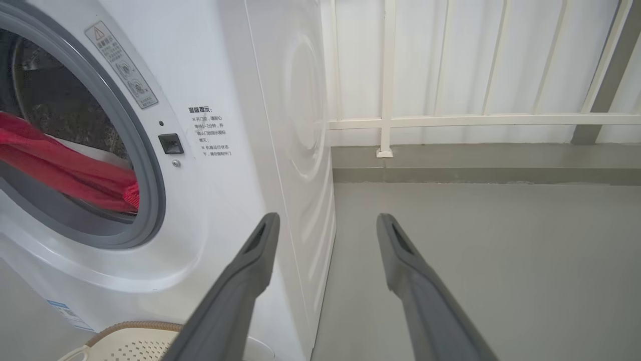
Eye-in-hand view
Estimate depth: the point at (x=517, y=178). 98.8 centimeters or so.
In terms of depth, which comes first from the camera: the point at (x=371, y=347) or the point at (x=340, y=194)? It looks like the point at (x=371, y=347) is nearer.
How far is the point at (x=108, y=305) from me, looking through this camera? Maybe 45.9 centimeters.
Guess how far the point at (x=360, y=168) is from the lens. Close to 110.1 centimeters.
